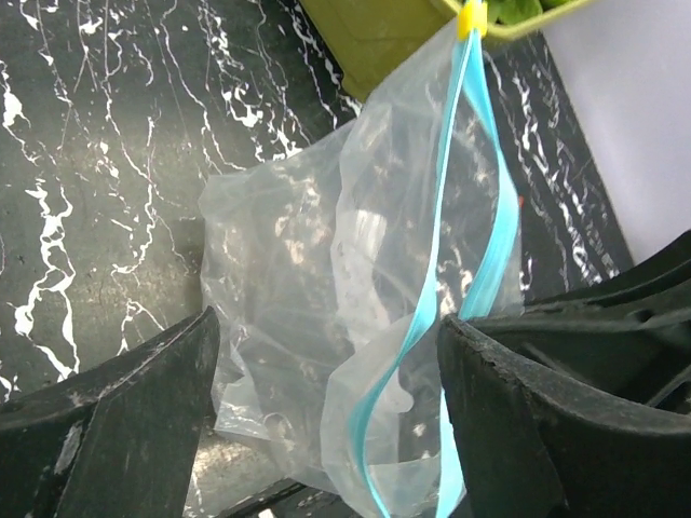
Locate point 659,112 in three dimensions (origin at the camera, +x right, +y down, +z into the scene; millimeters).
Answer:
(443, -207, 668)

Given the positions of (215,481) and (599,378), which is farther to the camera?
(215,481)

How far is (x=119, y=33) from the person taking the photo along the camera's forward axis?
0.399 meters

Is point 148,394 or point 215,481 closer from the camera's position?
point 148,394

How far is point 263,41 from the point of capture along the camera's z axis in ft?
1.544

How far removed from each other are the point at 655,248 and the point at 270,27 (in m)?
0.632

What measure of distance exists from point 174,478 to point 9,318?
0.932 feet

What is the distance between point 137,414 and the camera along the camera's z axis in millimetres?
87

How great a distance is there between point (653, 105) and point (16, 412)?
2.660 feet

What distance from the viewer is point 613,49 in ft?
2.277

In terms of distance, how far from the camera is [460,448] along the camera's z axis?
122 millimetres

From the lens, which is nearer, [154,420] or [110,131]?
[154,420]

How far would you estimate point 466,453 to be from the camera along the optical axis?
11.6 centimetres

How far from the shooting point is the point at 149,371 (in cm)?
9.3

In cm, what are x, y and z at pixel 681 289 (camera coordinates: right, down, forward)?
(13.2, 1.2, 18.5)

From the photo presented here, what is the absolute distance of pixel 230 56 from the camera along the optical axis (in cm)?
44.8

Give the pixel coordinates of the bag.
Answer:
(294,249)

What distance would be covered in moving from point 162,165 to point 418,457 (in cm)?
31.8
